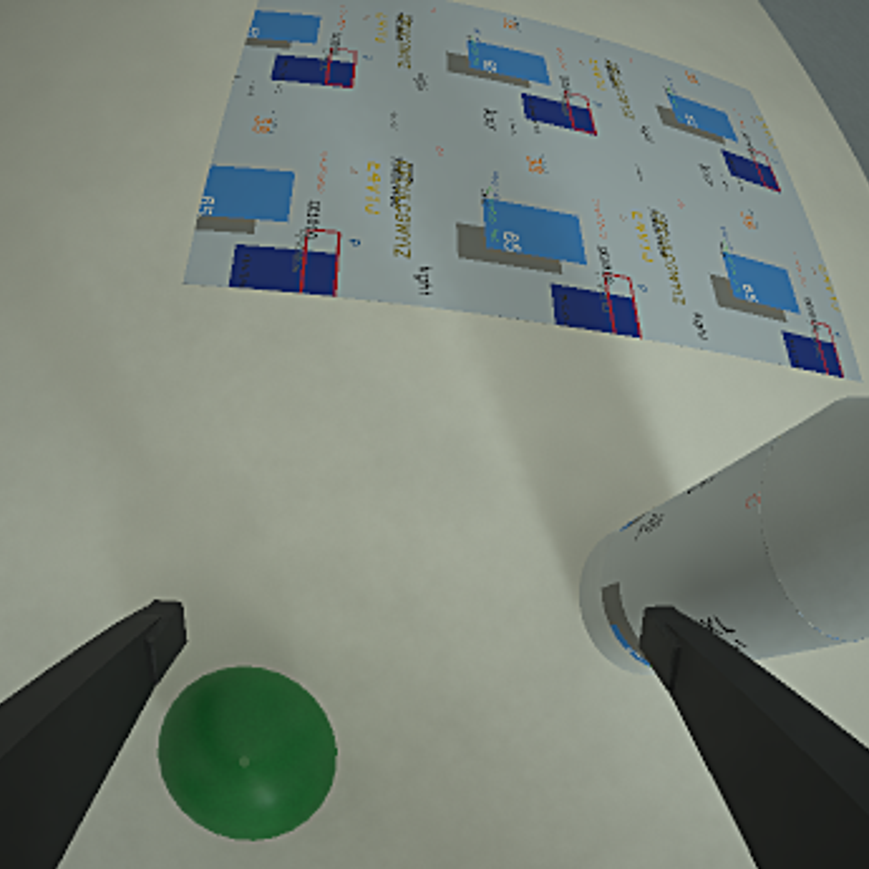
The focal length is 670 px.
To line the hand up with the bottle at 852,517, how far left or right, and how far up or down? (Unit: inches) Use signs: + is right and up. +3.1, +1.4
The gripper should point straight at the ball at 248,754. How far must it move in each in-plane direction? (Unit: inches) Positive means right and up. -1.3, -0.8
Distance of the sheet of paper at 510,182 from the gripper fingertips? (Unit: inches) 7.6
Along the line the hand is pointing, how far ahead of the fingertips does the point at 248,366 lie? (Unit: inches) 2.8
